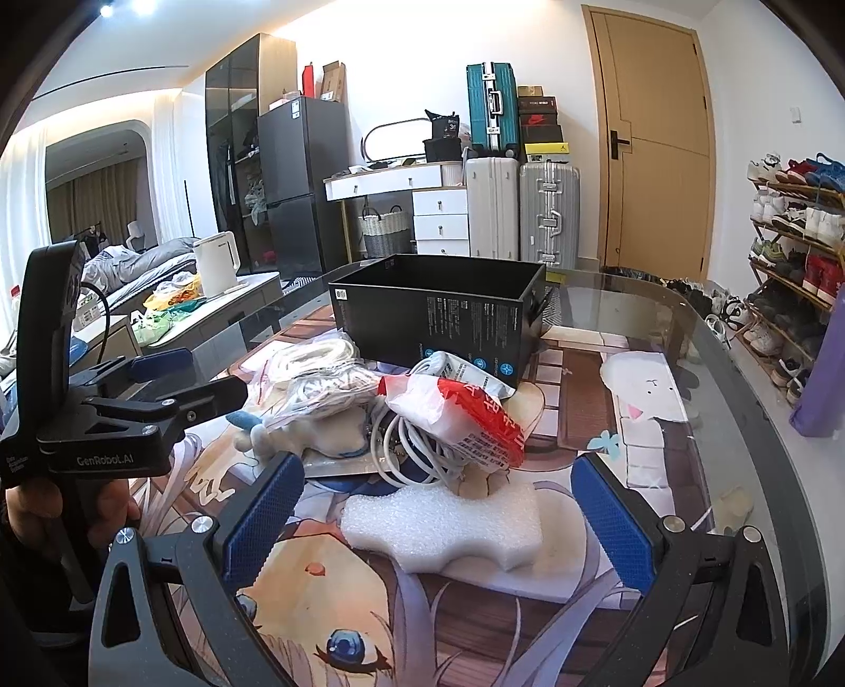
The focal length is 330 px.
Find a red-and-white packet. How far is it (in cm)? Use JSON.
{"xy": [459, 414], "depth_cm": 12.3}
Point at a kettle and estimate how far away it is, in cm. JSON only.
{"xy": [218, 261], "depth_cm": 93.3}
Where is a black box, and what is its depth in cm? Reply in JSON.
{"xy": [403, 308], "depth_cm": 25.5}
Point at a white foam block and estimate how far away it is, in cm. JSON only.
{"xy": [423, 528], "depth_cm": 13.3}
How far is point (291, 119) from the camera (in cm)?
163.3
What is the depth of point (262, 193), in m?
2.136
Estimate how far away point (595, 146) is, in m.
1.649
